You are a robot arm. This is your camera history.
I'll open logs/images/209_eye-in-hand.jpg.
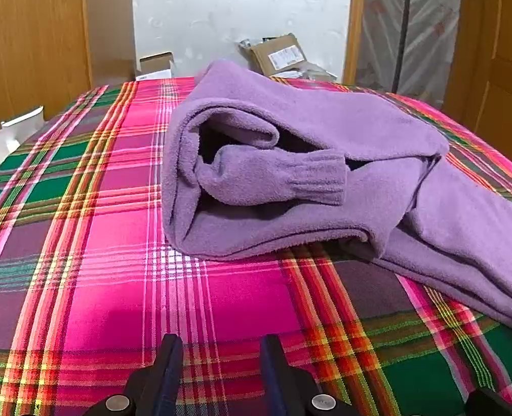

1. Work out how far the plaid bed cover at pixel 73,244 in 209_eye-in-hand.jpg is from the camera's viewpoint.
17.6 cm.
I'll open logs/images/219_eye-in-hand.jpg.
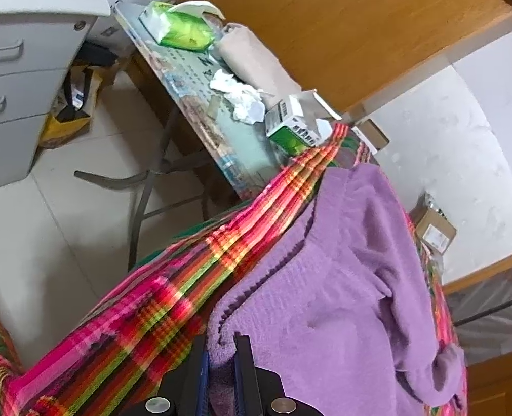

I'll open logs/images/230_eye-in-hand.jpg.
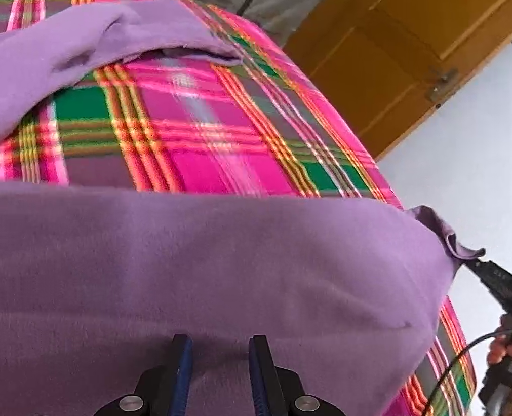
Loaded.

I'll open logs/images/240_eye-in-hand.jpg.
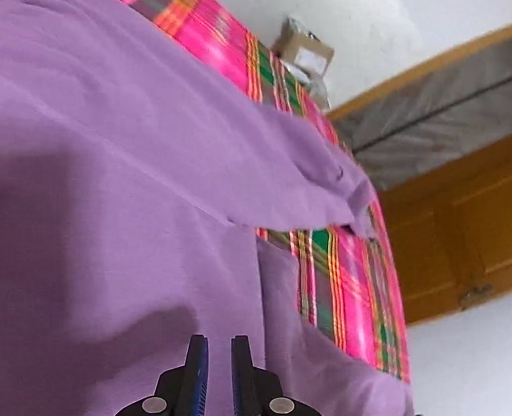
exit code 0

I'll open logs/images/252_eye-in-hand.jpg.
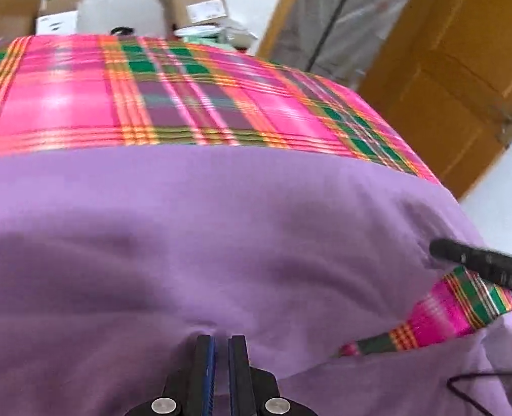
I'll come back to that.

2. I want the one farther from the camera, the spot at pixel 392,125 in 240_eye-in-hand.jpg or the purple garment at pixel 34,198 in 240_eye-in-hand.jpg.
The spot at pixel 392,125 in 240_eye-in-hand.jpg.
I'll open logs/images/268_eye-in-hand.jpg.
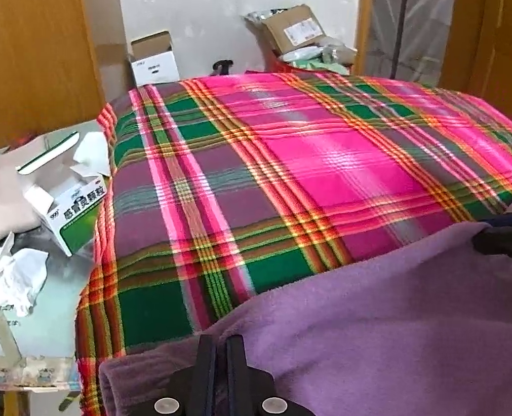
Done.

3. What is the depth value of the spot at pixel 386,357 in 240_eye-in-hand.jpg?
40.2 cm.
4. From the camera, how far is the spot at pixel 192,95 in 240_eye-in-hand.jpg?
24.8 cm.
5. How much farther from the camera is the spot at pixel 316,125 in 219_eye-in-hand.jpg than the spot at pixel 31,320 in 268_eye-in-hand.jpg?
34.8 cm.
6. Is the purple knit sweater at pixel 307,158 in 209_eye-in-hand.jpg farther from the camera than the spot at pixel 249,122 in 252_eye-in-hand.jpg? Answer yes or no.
No.
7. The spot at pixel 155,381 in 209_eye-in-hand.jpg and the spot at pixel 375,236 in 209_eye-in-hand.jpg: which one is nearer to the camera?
The spot at pixel 155,381 in 209_eye-in-hand.jpg.
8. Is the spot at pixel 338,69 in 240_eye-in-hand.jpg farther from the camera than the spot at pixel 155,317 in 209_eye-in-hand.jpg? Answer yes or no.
Yes.
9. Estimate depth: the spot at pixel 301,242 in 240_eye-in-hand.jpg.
31.3 cm.
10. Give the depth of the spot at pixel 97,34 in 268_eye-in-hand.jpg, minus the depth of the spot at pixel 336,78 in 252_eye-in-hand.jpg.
-127.7 cm.
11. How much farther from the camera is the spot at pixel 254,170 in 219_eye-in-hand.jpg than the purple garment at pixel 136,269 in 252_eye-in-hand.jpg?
36.6 cm.
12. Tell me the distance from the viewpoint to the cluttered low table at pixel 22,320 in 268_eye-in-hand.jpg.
26.6 cm.
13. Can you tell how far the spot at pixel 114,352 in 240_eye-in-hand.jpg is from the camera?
10.5 cm.
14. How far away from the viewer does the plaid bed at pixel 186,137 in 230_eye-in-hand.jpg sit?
21.4 cm.
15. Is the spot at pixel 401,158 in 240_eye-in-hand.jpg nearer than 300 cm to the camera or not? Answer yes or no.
Yes.
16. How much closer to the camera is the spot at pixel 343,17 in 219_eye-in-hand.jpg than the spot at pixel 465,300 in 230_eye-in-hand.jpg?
28.9 cm.
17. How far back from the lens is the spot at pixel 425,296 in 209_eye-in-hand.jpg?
16.2 cm.
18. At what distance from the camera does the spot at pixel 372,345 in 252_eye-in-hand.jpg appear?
18.0 cm.
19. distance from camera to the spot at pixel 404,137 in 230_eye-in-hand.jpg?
121.9 cm.
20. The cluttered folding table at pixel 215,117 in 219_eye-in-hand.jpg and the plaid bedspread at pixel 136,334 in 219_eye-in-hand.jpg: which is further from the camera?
The cluttered folding table.
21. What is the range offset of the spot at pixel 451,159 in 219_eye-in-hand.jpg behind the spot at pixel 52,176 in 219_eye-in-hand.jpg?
47.8 cm.
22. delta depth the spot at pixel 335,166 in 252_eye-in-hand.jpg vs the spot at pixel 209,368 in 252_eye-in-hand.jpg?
23.2 cm.
